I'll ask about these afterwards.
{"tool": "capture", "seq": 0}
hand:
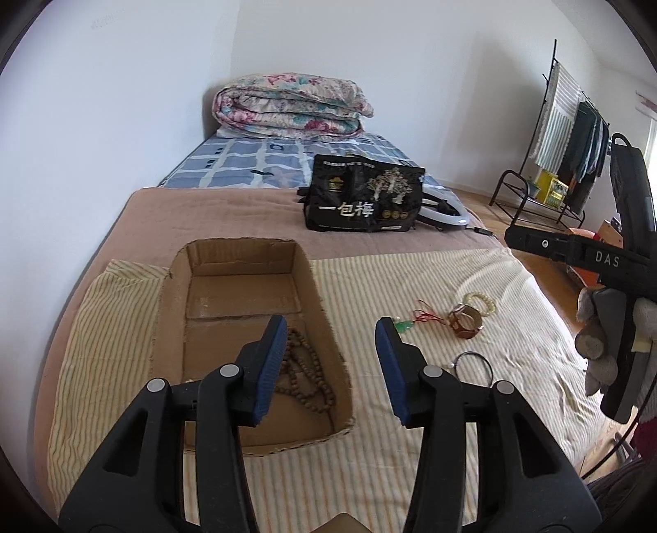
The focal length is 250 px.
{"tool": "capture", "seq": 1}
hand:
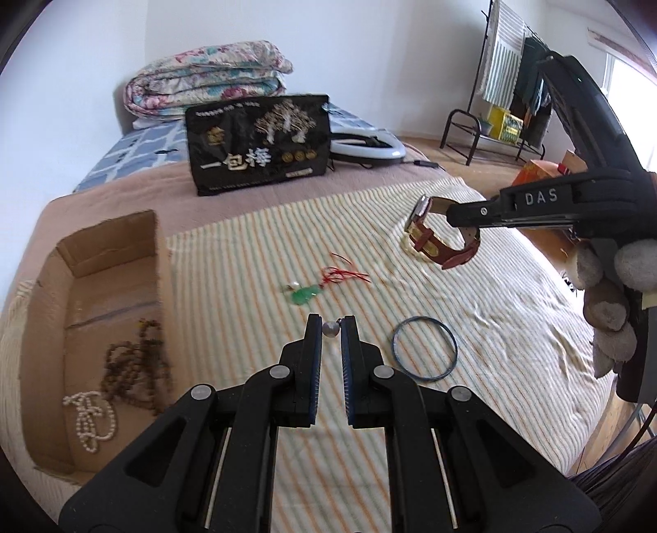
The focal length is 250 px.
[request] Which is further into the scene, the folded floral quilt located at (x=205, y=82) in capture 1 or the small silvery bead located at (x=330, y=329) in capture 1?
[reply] the folded floral quilt
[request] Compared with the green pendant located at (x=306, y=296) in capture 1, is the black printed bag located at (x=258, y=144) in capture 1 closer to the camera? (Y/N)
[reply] N
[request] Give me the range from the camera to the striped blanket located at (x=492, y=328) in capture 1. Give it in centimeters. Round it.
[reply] 24 cm
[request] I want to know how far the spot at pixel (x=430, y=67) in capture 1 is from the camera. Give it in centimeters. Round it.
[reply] 145 cm
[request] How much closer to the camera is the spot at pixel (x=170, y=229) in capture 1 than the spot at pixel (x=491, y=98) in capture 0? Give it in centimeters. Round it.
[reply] 112 cm
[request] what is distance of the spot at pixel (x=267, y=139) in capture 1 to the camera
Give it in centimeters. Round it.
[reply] 36 cm
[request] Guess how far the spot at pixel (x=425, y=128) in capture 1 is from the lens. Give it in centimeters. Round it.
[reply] 187 cm
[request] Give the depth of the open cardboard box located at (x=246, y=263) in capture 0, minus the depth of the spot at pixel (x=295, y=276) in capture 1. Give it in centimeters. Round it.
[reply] 8 cm
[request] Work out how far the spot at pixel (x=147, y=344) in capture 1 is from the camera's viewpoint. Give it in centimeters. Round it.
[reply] 17 cm
